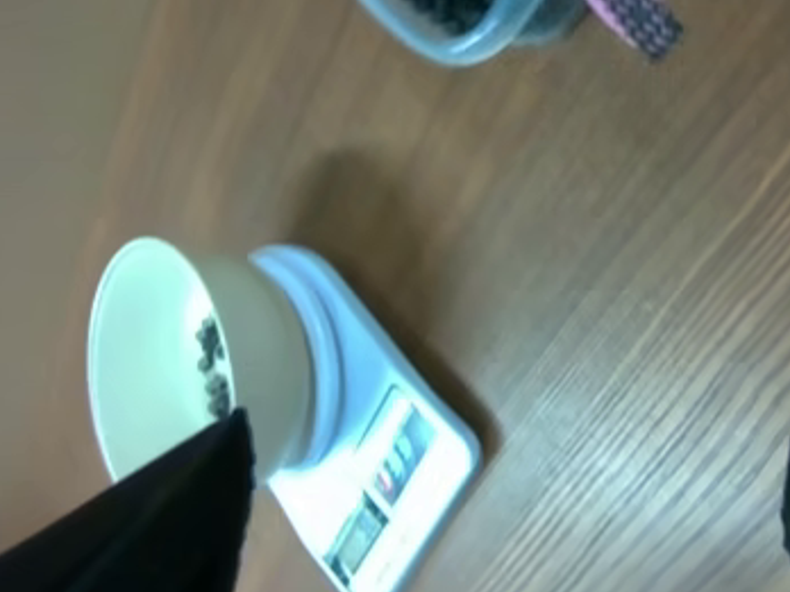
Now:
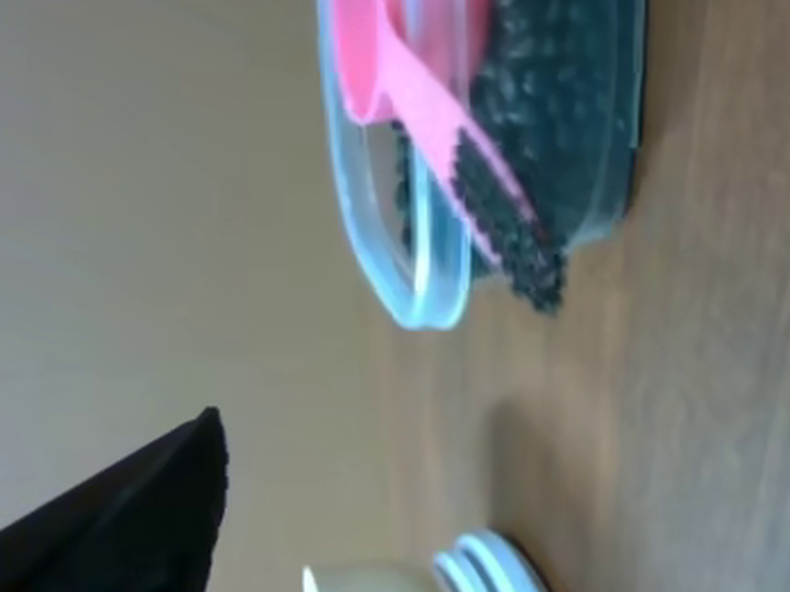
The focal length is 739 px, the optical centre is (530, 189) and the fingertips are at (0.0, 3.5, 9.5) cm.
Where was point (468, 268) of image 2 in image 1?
[518, 33]
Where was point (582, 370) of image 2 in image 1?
[467, 133]
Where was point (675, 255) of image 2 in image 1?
[596, 70]
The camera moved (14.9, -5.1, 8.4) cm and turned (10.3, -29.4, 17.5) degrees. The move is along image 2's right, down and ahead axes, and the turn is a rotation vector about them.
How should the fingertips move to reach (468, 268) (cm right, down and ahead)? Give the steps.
Match in image 1: (518, 33)
Lens distortion: small
Without the rotation = (518, 33) rotated by (-10.3, 29.4, -17.5) degrees = (887, 108)
Shift in x = 887 − 468 = 419 px
Pixels from centre = 887 − 530 = 357 px
Depth = (focal length × move right − pixels from centre × move ahead) ÷ shift = (739 × 14.9 − 357 × 8.4) ÷ 419 = (11011.1 − 2998.8) ÷ 419 = 8012.3 ÷ 419 = 19.1 cm
Right of the camera = (x − centre x) × depth ÷ focal length = (468 − 530) × 19.1 ÷ 739 = -1.6 cm
Down from the camera = (y − centre y) × depth ÷ focal length = (268 − 189) × 19.1 ÷ 739 = 2.0 cm
From the fingertips = (right, down, depth) − fingertips = (-1.6, 2.0, 19.1) − (0.0, 3.5, 9.5) = (-1.6, -1.5, 9.6) cm
Would closing now pinch that exact spot? no
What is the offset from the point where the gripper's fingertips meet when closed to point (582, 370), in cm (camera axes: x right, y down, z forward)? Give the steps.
Match in image 1: (467, 133)
Lens distortion: small
Without the rotation = (467, 133) rotated by (-10.3, 29.4, -17.5) degrees = (868, 229)
Shift in x = 868 − 582 = 286 px
Pixels from centre = 868 − 530 = 338 px
Depth = (focal length × move right − pixels from centre × move ahead) ÷ shift = (739 × 14.9 − 338 × 8.4) ÷ 286 = (11011.1 − 2839.2) ÷ 286 = 8171.9 ÷ 286 = 28.6 cm
Right of the camera = (x − centre x) × depth ÷ focal length = (582 − 530) × 28.6 ÷ 739 = 2.0 cm
Down from the camera = (y − centre y) × depth ÷ focal length = (370 − 189) × 28.6 ÷ 739 = 7.0 cm
From the fingertips = (right, down, depth) − fingertips = (2.0, 7.0, 28.6) − (0.0, 3.5, 9.5) = (2.0, 3.5, 19.1) cm
Would closing now pinch that exact spot? no
